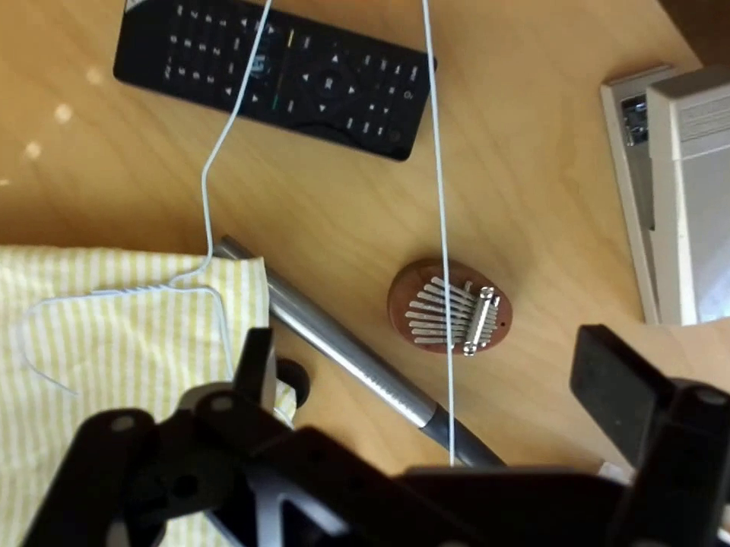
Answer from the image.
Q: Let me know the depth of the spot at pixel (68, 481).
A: Somewhere near 0.089 metres.
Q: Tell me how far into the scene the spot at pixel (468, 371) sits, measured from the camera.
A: About 0.349 metres from the camera.
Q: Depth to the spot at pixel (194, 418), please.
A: I'd say 0.110 metres.
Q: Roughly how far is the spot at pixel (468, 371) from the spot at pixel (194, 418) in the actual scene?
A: 0.260 metres or so.
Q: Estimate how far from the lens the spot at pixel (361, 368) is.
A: Maybe 0.329 metres.
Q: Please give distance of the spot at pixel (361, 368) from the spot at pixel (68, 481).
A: I'd say 0.246 metres.
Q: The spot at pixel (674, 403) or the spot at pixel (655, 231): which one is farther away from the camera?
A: The spot at pixel (655, 231) is the more distant one.
